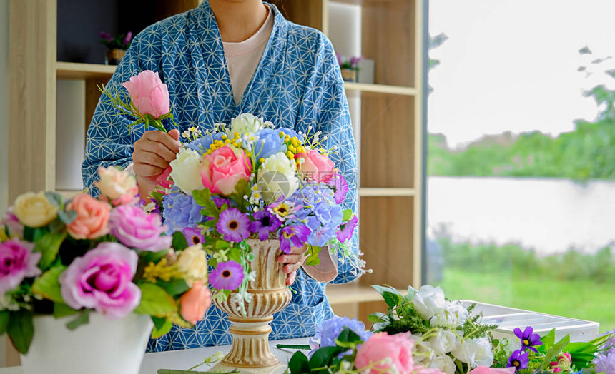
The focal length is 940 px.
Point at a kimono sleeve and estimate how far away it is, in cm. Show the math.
Position in the image: (337, 135)
Opposite edges: (322, 36), (355, 278)
Apparent size = sqrt((355 - 322)^2 + (278 - 36)^2) = 244 px
True size ≈ 51.8 cm
Distance from the camera = focal length * true size / apparent size = 940 * 51.8 / 244 = 199.6 cm
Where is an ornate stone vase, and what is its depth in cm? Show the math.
Position in the image: (257, 310)
Opposite edges: (242, 372), (272, 239)
Apparent size = sqrt((272 - 242)^2 + (372 - 239)^2) = 136 px
True size ≈ 21.2 cm
Distance from the camera = focal length * true size / apparent size = 940 * 21.2 / 136 = 146.5 cm
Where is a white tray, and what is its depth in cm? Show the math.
Position in the image: (533, 321)
Opposite edges: (463, 305), (596, 332)
Apparent size = sqrt((596 - 463)^2 + (332 - 305)^2) = 136 px
True size ≈ 23.6 cm
Distance from the camera = focal length * true size / apparent size = 940 * 23.6 / 136 = 163.1 cm
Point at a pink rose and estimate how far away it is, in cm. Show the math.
Position in the image: (102, 280)
Opposite edges: (60, 289), (134, 275)
Apparent size = sqrt((134 - 60)^2 + (289 - 275)^2) = 75 px
True size ≈ 8.9 cm
Distance from the camera = focal length * true size / apparent size = 940 * 8.9 / 75 = 111.5 cm
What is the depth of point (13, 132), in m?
2.859
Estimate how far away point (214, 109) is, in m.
1.981
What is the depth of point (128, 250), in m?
1.129
